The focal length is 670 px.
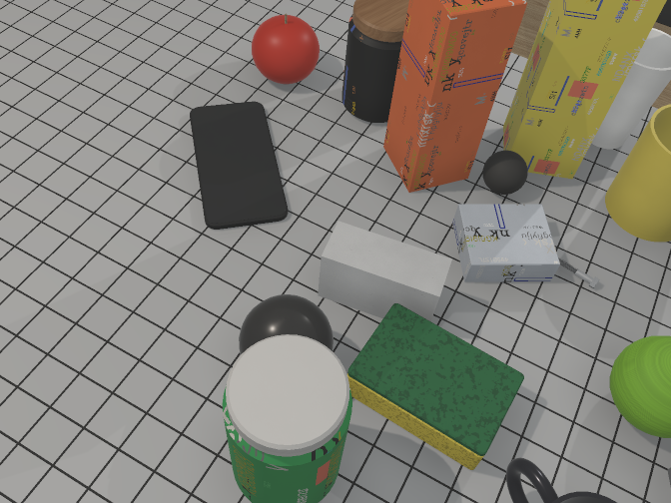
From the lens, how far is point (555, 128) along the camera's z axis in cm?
62.7

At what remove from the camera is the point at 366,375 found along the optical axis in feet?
1.617

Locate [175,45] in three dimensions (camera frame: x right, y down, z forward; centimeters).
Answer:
(-18.2, -23.4, 75.8)

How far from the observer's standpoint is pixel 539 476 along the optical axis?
426 mm

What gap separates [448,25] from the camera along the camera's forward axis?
497 mm

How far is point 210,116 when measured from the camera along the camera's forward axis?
68.3 cm

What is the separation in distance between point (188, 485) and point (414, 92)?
0.367 m

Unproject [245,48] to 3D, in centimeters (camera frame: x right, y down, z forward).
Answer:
(-10.3, -23.2, 76.3)

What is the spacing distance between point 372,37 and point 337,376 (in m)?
0.357

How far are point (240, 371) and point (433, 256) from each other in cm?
20.8

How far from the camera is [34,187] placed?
0.624 m

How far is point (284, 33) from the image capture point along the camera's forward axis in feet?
2.231

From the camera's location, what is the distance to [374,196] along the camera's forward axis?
646 mm

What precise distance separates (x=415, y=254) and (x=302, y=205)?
0.478 ft

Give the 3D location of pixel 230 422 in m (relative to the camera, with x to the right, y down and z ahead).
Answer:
(-0.061, 0.100, 0.389)

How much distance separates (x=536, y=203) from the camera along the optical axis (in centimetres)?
65.5

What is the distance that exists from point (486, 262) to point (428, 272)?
0.074m

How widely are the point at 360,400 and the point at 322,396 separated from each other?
13.9 centimetres
